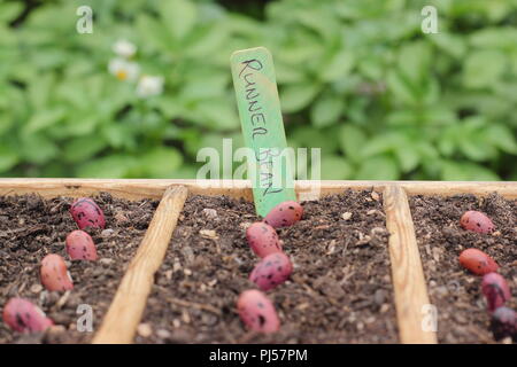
Prompt: Determine the physical width of the plastic plant marker. Round it.
Response: roughly 2 centimeters

Prompt: Could a parallel gripper set to 1 centimeter close around the blurred green leaf at (484,68)? (Y/N)
Response: N

Prompt: Before the grasp: does the speckled seed at (257,312) fit within a 3 centimeters grip aperture? (Y/N)
Response: Y

Prompt: how long the speckled seed at (257,312) in real life
Round it.
Response: roughly 2 centimeters

Prompt: how far is it the plastic plant marker at (262,129) to the speckled seed at (257,312)
Round it.
Response: roughly 14 centimeters

Prompt: Could you estimate how far the wooden divider strip at (141,272) is from the camera? Round it.
Response: roughly 57 centimeters

